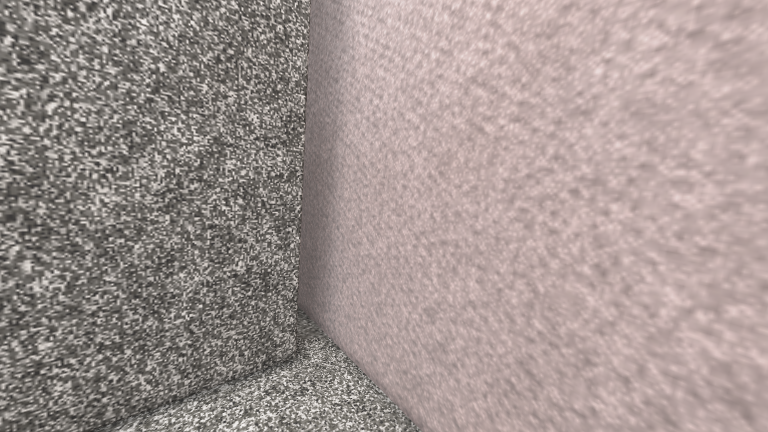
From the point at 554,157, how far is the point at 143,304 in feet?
2.58

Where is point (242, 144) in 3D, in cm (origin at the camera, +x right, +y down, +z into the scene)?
(-31.9, -16.1, 62.1)

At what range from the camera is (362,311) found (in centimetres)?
75.9

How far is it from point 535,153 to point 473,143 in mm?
109

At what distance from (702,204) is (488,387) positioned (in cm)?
38.9

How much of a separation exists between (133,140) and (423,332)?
674 millimetres

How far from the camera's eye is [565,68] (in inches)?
14.72

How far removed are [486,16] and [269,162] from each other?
533mm

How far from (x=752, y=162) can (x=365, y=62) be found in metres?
0.71

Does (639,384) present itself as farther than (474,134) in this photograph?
No

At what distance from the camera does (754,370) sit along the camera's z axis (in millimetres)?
260

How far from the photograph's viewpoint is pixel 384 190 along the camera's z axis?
0.68 m

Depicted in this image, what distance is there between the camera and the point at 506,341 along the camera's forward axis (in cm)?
44.5

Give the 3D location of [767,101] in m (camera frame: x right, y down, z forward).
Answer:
(0.351, -0.105, 0.251)

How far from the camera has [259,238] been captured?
675 mm

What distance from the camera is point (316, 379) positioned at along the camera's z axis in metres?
0.72

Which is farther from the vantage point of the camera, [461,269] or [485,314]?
[461,269]

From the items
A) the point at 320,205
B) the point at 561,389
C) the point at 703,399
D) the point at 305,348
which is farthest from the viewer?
the point at 320,205

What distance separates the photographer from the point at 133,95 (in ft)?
1.63

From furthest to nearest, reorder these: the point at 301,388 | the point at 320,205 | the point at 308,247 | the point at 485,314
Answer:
the point at 308,247 > the point at 320,205 > the point at 301,388 > the point at 485,314

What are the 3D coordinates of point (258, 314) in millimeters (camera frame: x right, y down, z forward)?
(-320, 252, 702)

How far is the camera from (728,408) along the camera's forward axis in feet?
0.89

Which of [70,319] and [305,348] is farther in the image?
[305,348]
